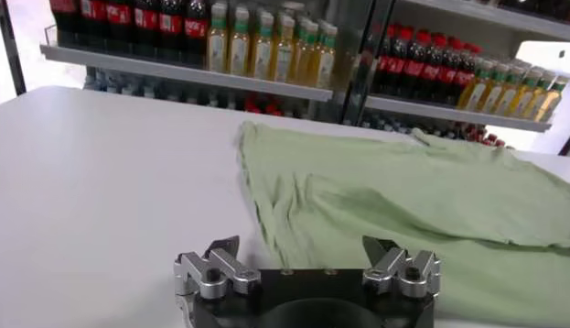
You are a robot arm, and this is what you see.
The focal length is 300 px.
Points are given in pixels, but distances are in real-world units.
Between the spot at pixel (x=274, y=214) and the spot at pixel (x=111, y=273), what's the distance? -> 14.0 centimeters.
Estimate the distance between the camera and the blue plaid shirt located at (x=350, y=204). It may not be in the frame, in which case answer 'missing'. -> missing
What's the distance to the spot at pixel (x=76, y=170) from the camera position? -> 29.1 centimeters.
